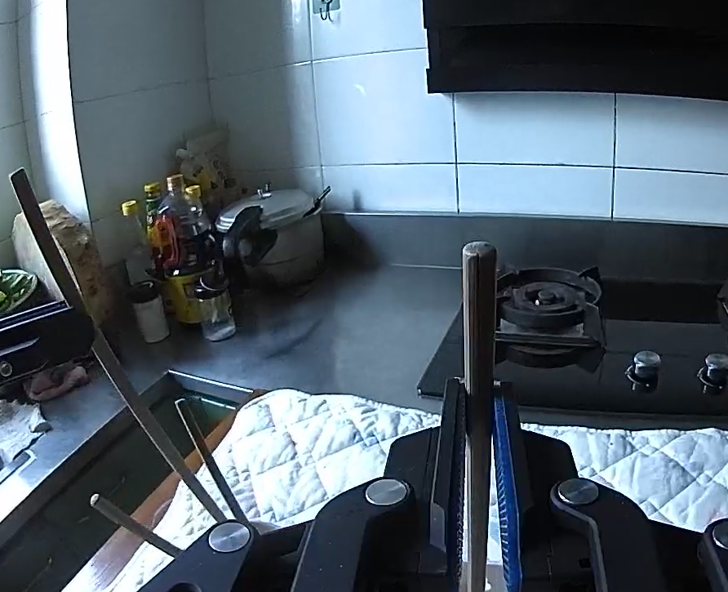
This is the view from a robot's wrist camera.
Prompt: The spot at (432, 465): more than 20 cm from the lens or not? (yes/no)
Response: no

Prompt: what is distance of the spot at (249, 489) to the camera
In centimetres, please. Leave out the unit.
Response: 52.9

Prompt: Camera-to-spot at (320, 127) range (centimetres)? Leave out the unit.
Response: 111.1

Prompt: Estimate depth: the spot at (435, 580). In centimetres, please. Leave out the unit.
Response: 7.1

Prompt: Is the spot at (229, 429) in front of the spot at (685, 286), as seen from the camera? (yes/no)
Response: yes

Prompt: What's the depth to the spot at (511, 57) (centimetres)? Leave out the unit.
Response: 81.5

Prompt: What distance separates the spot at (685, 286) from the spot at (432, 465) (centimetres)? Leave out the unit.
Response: 96.7

